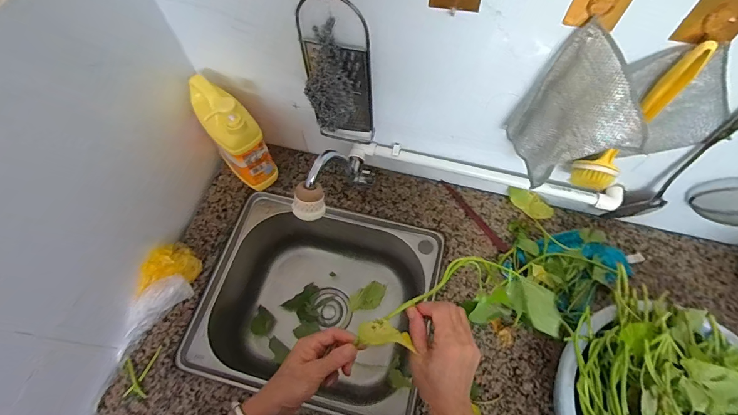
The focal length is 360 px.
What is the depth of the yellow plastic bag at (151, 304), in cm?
62.6
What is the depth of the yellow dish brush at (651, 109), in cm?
49.1
